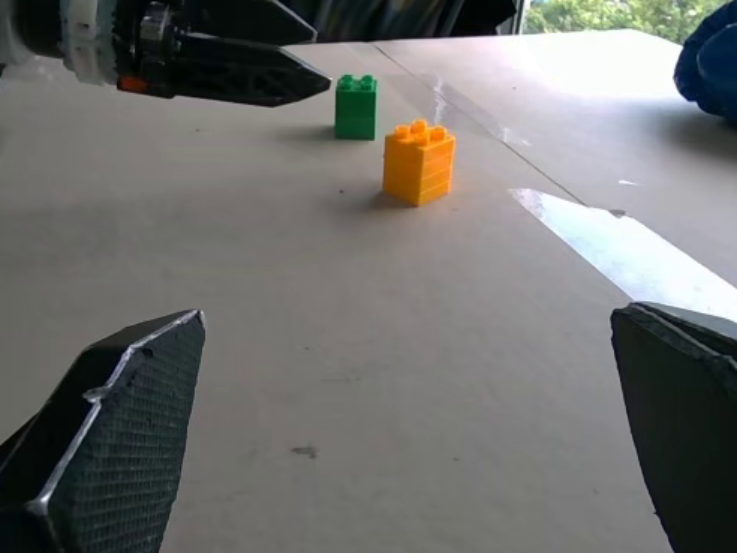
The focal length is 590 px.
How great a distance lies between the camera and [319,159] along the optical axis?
0.417 metres

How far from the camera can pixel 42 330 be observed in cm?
25.6

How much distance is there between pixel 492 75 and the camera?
2.014 ft

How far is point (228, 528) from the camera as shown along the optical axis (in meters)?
0.183

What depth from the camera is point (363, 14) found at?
39.70 inches

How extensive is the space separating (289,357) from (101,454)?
0.595 ft

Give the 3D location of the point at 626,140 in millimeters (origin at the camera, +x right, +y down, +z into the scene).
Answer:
(207, -109, 469)

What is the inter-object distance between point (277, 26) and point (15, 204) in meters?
0.191

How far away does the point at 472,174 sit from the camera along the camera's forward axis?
1.317ft

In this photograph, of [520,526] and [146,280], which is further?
[146,280]

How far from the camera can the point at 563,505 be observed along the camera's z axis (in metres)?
0.192

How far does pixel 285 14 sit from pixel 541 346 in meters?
0.246

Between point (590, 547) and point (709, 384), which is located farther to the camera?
point (590, 547)

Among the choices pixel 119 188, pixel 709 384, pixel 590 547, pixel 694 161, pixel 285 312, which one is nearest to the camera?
pixel 709 384

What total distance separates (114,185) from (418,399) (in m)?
0.255

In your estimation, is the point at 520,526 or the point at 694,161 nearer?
the point at 520,526

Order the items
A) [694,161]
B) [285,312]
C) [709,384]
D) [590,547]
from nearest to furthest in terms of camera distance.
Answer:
[709,384], [590,547], [285,312], [694,161]

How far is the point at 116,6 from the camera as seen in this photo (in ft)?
0.935

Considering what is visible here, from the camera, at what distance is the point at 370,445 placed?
0.210 meters

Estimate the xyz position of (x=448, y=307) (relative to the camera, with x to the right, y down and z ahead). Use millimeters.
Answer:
(37, 15, 277)

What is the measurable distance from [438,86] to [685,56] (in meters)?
0.220

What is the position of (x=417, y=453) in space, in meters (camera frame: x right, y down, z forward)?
(0.017, 0.062, 0.208)

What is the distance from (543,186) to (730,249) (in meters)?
0.115
